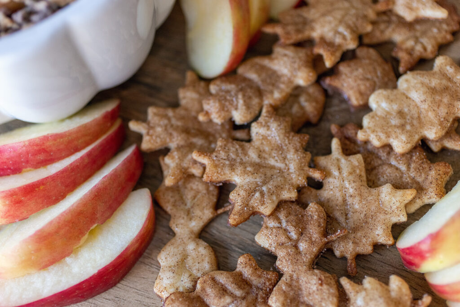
Depth of the leaf-shaped cookie seen at [187, 231] from the viewer? Give it in cm. Number only.
29.6
What depth does the camera see the spot at pixel [418, 181] at? Give it in cm. Number only.
29.4
The spot at pixel [404, 95] is how far from the camera? Give it in cm. Number only.
30.1
Could you tell me how far apart the leaf-shaped cookie seen at [187, 231] and the spot at pixel [404, 95] really are? Give it in cm. Number only.
12.4
Find the depth of the spot at pixel [206, 34]. Give it in cm. Number only.
32.0
Could you work out the distance between the spot at pixel [206, 34] and the spot at pixel [418, 181]? Give it in cm. Number only.
12.9
Estimate how far from the lens the spot at pixel [173, 197] is. Give it in cm. Number only.
30.4
